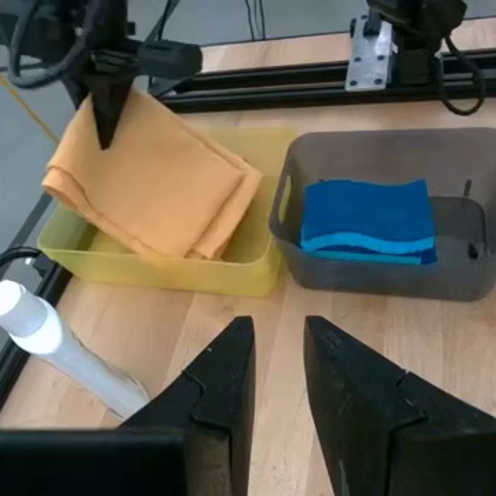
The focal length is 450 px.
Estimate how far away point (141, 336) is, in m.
0.449
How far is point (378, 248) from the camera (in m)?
0.363
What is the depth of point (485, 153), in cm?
40.2
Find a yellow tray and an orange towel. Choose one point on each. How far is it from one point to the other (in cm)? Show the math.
Yellow tray: at (243, 274), depth: about 40.4 cm
Orange towel: at (163, 188), depth: about 43.9 cm
Gap in the image plane: about 11.4 cm
Depth gap = 43.9 - 40.4 = 3.5 cm
Total distance = sqrt(gap in the image plane^2 + depth gap^2) = sqrt(11.4^2 + 3.5^2) = 11.9 cm
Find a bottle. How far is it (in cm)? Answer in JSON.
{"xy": [18, 310], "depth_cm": 27.0}
